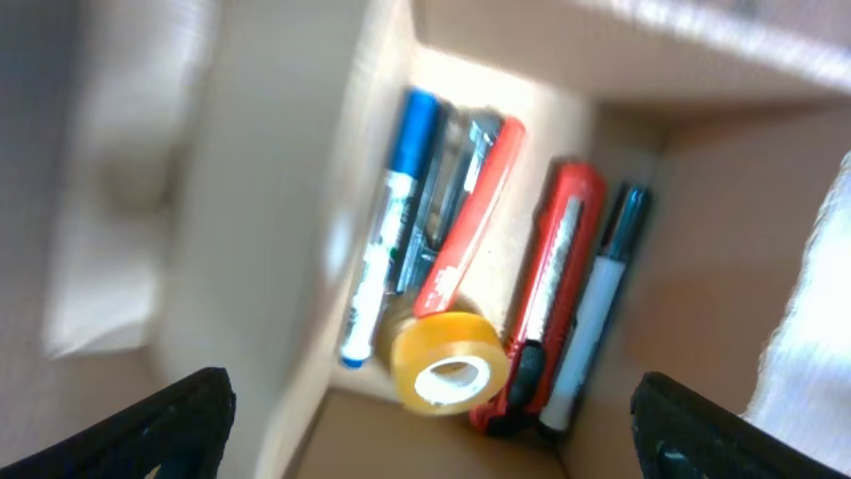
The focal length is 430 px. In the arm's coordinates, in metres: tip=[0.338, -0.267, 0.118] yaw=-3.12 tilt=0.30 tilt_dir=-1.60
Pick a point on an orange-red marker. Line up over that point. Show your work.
Orange-red marker: at (468, 214)
Going straight down, the gripper lands at: (423, 272)
Error right in the picture ≈ 0.021 m
Error up in the picture ≈ 0.029 m
Picture right, in the arm's axes = (cos(yaw), sin(yaw)) = (cos(-3.12), sin(-3.12)) = (-1.000, -0.022)
Picture up, in the arm's axes = (-sin(yaw), cos(yaw)) = (0.022, -1.000)
Move = error right × picture right + error up × picture up = 0.021 × (-1.000, -0.022) + 0.029 × (0.022, -1.000) = (-0.020, -0.029) m
Target = tip + move = (0.338, -0.267) + (-0.020, -0.029) = (0.318, -0.296) m
Length of the move = √((-0.020)² + (-0.029)²) = 0.035 m
Lined up already (within 0.02 m)? 0.035 ≥ 0.02, so no
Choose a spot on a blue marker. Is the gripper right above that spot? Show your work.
Blue marker: at (396, 200)
Going straight down, the gripper lands at: (423, 272)
Error right in the picture ≈ -0.013 m
Error up in the picture ≈ 0.035 m
Picture right, in the arm's axes = (cos(yaw), sin(yaw)) = (cos(-3.12), sin(-3.12)) = (-1.000, -0.022)
Picture up, in the arm's axes = (-sin(yaw), cos(yaw)) = (0.022, -1.000)
Move = error right × picture right + error up × picture up = -0.013 × (-1.000, -0.022) + 0.035 × (0.022, -1.000) = (0.014, -0.035) m
Target = tip + move = (0.338, -0.267) + (0.014, -0.035) = (0.352, -0.302) m
Length of the move = √(0.014² + (-0.035)²) = 0.038 m
Lined up (within 0.02 m)? 0.038 ≥ 0.02, so no
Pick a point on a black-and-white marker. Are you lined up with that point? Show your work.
Black-and-white marker: at (601, 300)
Going straight down, the gripper lands at: (423, 272)
Error right in the picture ≈ 0.088 m
Error up in the picture ≈ -0.013 m
Picture right, in the arm's axes = (cos(yaw), sin(yaw)) = (cos(-3.12), sin(-3.12)) = (-1.000, -0.022)
Picture up, in the arm's axes = (-sin(yaw), cos(yaw)) = (0.022, -1.000)
Move = error right × picture right + error up × picture up = 0.088 × (-1.000, -0.022) + (-0.013) × (0.022, -1.000) = (-0.088, 0.011) m
Target = tip + move = (0.338, -0.267) + (-0.088, 0.011) = (0.250, -0.256) m
Length of the move = √((-0.088)² + 0.011²) = 0.089 m
Lined up (within 0.02 m)? 0.089 ≥ 0.02, so no
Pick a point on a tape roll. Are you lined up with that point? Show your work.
Tape roll: at (446, 358)
Going straight down, the gripper lands at: (423, 272)
Error right in the picture ≈ 0.011 m
Error up in the picture ≈ -0.038 m
Picture right, in the arm's axes = (cos(yaw), sin(yaw)) = (cos(-3.12), sin(-3.12)) = (-1.000, -0.022)
Picture up, in the arm's axes = (-sin(yaw), cos(yaw)) = (0.022, -1.000)
Move = error right × picture right + error up × picture up = 0.011 × (-1.000, -0.022) + (-0.038) × (0.022, -1.000) = (-0.012, 0.038) m
Target = tip + move = (0.338, -0.267) + (-0.012, 0.038) = (0.326, -0.229) m
Length of the move = √((-0.012)² + 0.038²) = 0.040 m
Lined up (within 0.02 m)? 0.040 ≥ 0.02, so no
